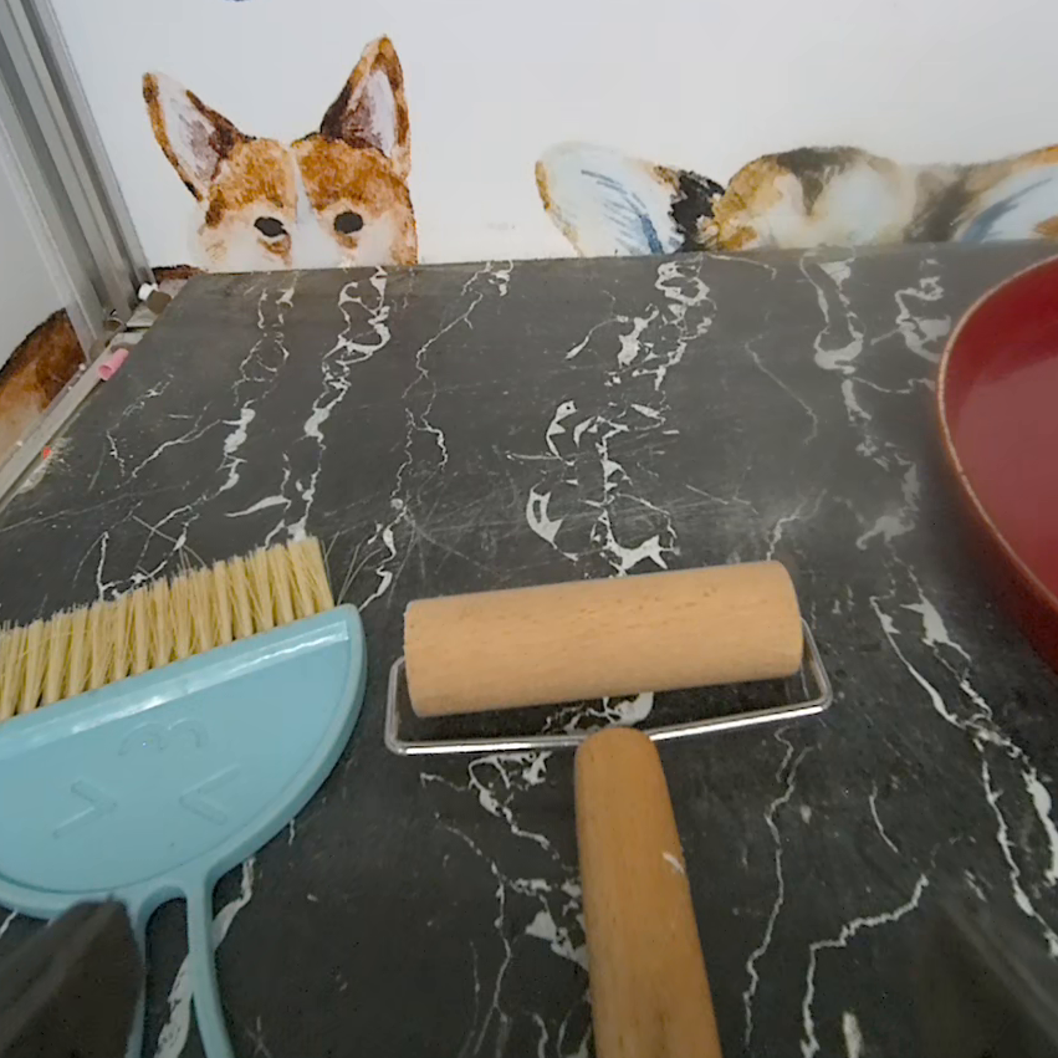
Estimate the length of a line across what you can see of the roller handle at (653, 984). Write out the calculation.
True size: about 2.2 cm
Edge pixels: (592, 993), (707, 977)
Size in the image = sqrt((707 - 592)^2 + (993 - 977)^2) = 116 px
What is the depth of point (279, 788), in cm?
21.6
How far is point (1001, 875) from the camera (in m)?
0.191
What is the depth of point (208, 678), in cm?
24.3
